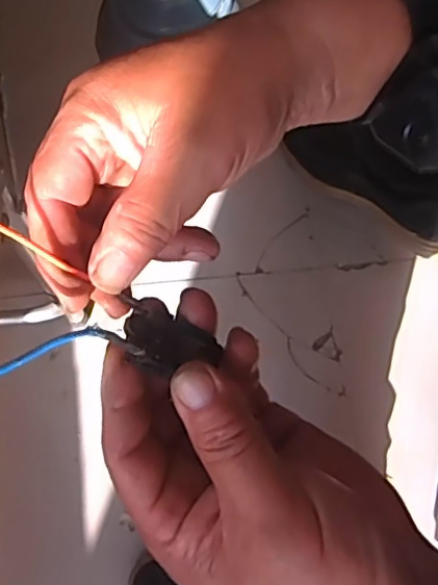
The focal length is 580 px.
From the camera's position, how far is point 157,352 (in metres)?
0.23

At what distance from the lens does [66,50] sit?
2.769 feet

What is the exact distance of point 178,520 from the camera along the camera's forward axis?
0.771 feet

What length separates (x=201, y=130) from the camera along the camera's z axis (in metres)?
0.20

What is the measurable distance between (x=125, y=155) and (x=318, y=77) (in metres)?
0.08

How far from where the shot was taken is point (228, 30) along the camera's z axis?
21.0 centimetres

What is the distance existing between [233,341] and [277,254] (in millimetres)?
576

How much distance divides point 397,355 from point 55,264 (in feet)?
2.17

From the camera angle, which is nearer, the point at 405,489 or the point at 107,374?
the point at 107,374

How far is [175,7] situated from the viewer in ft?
1.51

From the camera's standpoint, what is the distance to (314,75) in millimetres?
227

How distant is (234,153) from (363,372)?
623 mm

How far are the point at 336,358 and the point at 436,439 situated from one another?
0.463 ft

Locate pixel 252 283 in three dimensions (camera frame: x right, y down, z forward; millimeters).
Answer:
(40, -17, 795)

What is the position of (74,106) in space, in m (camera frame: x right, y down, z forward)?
(-0.054, -0.070, 0.205)

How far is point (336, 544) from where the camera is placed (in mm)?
216

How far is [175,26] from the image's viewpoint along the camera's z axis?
1.561 ft

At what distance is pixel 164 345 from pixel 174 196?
6.0 centimetres

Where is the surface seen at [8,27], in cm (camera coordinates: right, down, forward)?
(-32.0, -40.5, 80.0)
